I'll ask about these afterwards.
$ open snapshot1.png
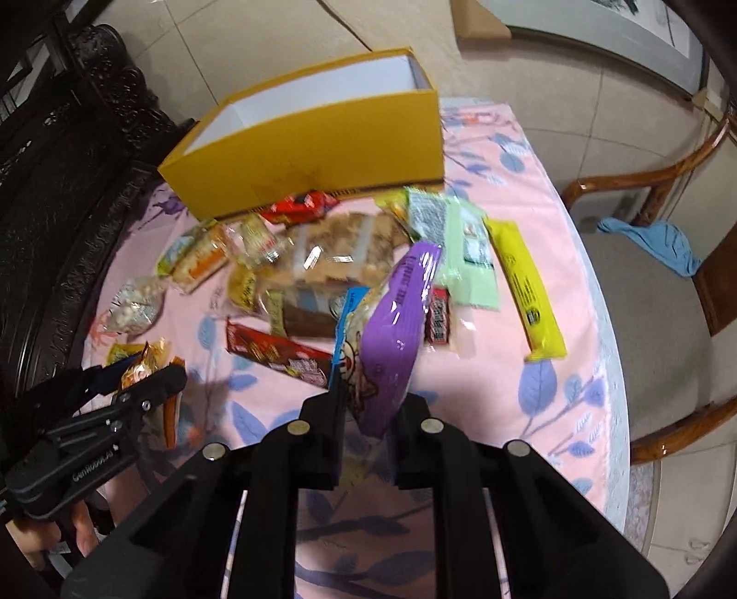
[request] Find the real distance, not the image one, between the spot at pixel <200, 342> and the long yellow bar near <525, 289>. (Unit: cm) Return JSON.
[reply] {"estimate_cm": 30.1}
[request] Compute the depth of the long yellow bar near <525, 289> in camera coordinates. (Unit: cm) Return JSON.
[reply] {"estimate_cm": 19.0}
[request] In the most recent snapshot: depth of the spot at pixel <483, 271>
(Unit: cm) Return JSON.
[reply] {"estimate_cm": 21.1}
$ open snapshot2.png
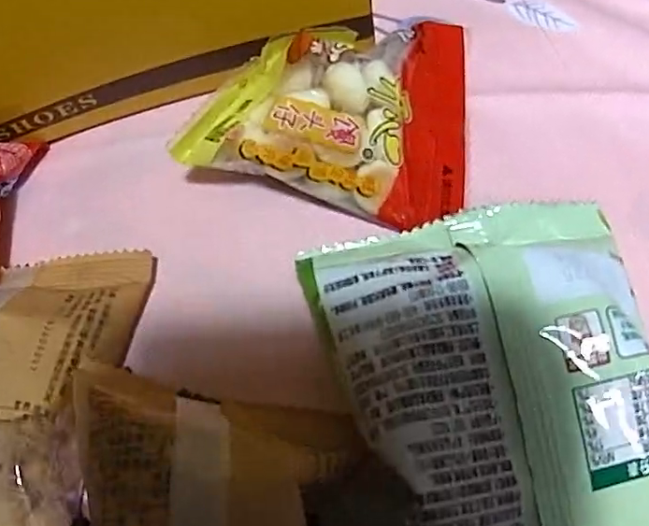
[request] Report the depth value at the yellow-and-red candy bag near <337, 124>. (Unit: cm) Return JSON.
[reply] {"estimate_cm": 14.7}
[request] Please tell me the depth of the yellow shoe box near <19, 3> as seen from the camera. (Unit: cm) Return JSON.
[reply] {"estimate_cm": 13.1}
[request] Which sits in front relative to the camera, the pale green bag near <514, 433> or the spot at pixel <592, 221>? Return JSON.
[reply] {"estimate": "pale green bag near <514, 433>"}
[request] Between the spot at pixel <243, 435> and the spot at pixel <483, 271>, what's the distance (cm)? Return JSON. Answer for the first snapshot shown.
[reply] {"estimate_cm": 23.5}
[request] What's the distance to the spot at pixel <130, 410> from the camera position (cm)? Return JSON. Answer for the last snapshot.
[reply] {"estimate_cm": 9.5}
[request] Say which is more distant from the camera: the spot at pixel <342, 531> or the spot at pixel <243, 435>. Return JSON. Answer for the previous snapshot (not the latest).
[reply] {"estimate": "spot at pixel <243, 435>"}
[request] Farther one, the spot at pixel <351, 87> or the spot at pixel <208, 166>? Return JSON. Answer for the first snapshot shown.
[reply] {"estimate": "spot at pixel <351, 87>"}
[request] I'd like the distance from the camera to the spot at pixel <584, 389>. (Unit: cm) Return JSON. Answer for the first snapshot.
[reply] {"estimate_cm": 15.6}
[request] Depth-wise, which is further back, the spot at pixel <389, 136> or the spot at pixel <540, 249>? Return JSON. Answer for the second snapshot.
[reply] {"estimate": "spot at pixel <389, 136>"}
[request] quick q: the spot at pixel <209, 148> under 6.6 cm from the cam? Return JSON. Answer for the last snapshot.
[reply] {"estimate": false}
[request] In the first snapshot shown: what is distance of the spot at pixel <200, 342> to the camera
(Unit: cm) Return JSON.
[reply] {"estimate_cm": 25.4}
